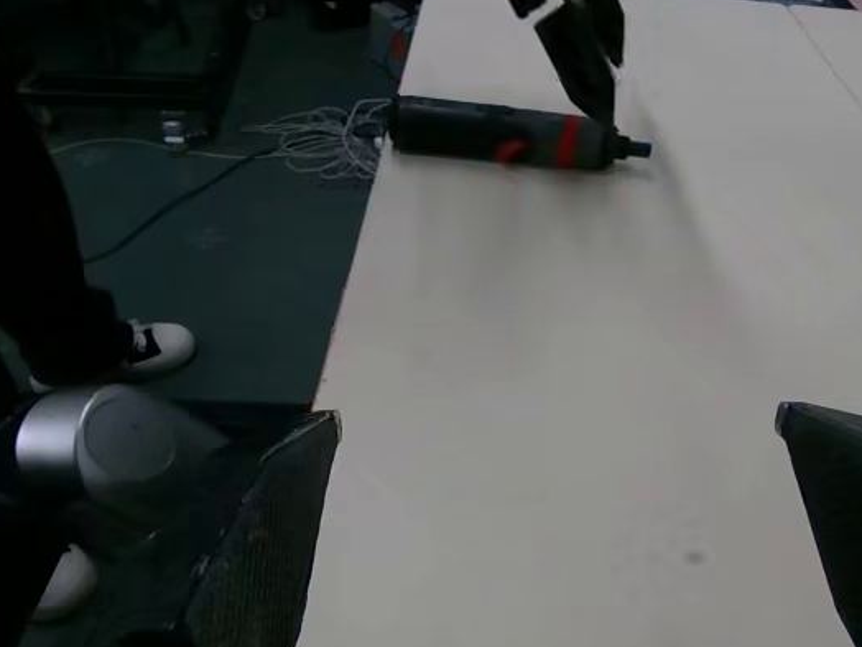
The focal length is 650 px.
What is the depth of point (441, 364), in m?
0.315
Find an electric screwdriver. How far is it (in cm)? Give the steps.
Location: (426, 125)
Endpoints: (389, 122), (649, 149)
Span in the image = √((649 - 389)² + (149 - 122)²) = 261 px
Real span ≈ 17.7 cm
Distance = focal length · real span / span in the image = 650 · 17.7 / 261 = 44.1 cm
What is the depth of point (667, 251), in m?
0.390
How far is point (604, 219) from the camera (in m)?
0.405
